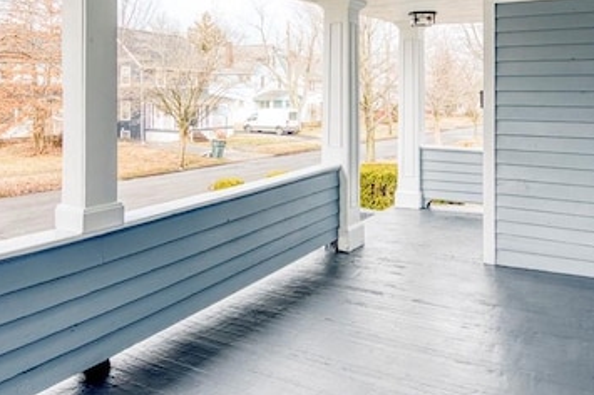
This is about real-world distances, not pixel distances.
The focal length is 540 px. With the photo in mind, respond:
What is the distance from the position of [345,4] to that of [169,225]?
118 inches

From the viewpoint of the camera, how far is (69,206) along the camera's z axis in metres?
3.01

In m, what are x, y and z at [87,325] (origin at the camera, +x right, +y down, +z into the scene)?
(-1.10, 0.67, 3.01)

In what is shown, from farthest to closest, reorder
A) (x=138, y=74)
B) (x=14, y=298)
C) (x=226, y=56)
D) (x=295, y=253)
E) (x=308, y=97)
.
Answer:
(x=308, y=97) > (x=226, y=56) > (x=138, y=74) > (x=295, y=253) > (x=14, y=298)

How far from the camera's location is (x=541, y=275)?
4735 millimetres

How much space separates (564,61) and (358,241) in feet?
8.73

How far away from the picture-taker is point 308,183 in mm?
5019

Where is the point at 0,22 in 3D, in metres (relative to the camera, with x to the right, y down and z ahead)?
(-2.80, -1.68, 5.29)

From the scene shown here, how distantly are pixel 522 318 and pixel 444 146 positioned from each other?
167 inches

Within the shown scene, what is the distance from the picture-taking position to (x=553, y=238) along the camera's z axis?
478cm

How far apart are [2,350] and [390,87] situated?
9.93 metres

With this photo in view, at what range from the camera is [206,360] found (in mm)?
3325

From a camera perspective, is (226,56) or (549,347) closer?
(549,347)

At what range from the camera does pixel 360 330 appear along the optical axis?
145 inches

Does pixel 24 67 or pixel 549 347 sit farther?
pixel 24 67

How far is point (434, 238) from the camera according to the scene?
6053 millimetres

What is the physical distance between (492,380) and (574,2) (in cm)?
333

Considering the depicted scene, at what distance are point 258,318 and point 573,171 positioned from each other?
2987 mm

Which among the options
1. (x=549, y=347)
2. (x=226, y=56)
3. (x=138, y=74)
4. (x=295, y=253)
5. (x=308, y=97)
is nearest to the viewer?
(x=549, y=347)

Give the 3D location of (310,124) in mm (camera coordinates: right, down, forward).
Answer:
(259, -1303, 9556)

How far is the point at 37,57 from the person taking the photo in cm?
560

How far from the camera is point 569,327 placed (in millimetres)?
3649

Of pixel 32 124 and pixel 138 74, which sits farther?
pixel 138 74
